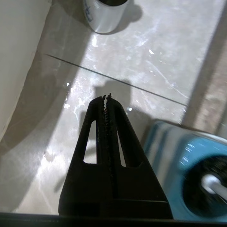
please estimate depth for the blue square holder at <191, 152>
(Unit: millimeters) Digits only. 236
which is deeper the spot at pixel <205, 147> or the white cylinder at <104, 15> white cylinder at <104, 15>
What is the depth value of the spot at pixel <159, 85> (millimeters)? Digits only. 406
